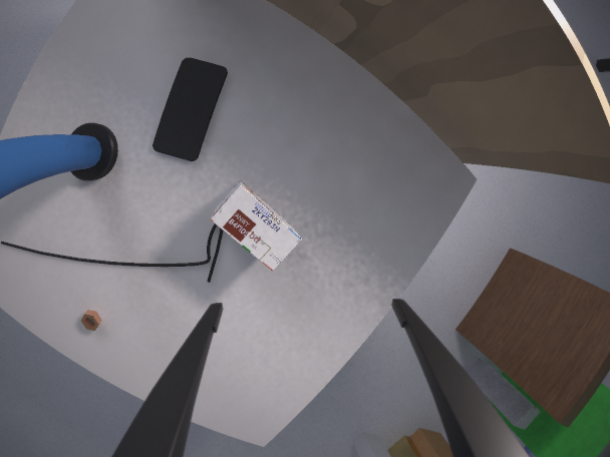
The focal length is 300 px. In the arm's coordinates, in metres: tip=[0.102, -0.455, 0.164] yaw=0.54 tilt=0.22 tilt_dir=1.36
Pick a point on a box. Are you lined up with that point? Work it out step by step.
Box: at (256, 225)
Where the gripper would land: (268, 221)
Offset right in the image ≈ -0.015 m
Offset up in the image ≈ -0.005 m
Image right, in the arm's axes = (cos(yaw), sin(yaw)) = (cos(0.54), sin(0.54)) = (0.858, 0.514)
Image up, in the arm's axes = (-sin(yaw), cos(yaw)) = (-0.514, 0.858)
Move = offset right * image right + offset up * image up = -0.015 * (0.858, 0.514) + (-0.005) * (-0.514, 0.858) = (-0.010, -0.012) m
Target = tip + move = (0.102, -0.455) + (-0.010, -0.012) = (0.092, -0.467) m
Length of the move = sqrt((-0.010)^2 + (-0.012)^2) = 0.016 m
Lined up (within 0.02 m)? 0.016 < 0.02, so yes
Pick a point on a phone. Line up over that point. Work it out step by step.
Phone: at (190, 108)
Where the gripper would land: (268, 221)
Offset right in the image ≈ -0.103 m
Offset up in the image ≈ 0.156 m
Image right, in the arm's axes = (cos(yaw), sin(yaw)) = (cos(0.54), sin(0.54)) = (0.858, 0.514)
Image up, in the arm's axes = (-sin(yaw), cos(yaw)) = (-0.514, 0.858)
Move = offset right * image right + offset up * image up = -0.103 * (0.858, 0.514) + 0.156 * (-0.514, 0.858) = (-0.169, 0.081) m
Target = tip + move = (0.102, -0.455) + (-0.169, 0.081) = (-0.067, -0.374) m
Length of the move = sqrt((-0.169)^2 + 0.081^2) = 0.187 m
Lined up already (within 0.02 m)? 0.187 >= 0.02, so no
